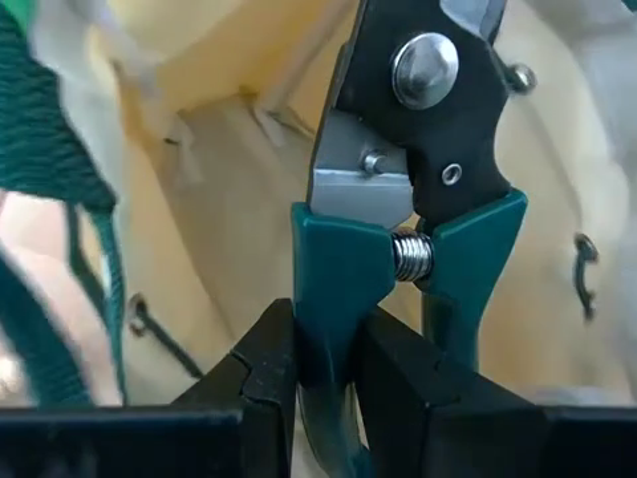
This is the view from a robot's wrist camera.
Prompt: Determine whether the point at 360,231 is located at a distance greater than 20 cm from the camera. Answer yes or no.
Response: No.

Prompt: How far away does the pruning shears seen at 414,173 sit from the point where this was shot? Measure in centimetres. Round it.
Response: 9

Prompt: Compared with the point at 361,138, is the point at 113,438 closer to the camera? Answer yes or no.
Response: Yes.

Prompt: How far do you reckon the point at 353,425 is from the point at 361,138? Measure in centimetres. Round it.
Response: 6

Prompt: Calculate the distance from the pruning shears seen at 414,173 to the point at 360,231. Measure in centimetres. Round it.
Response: 2

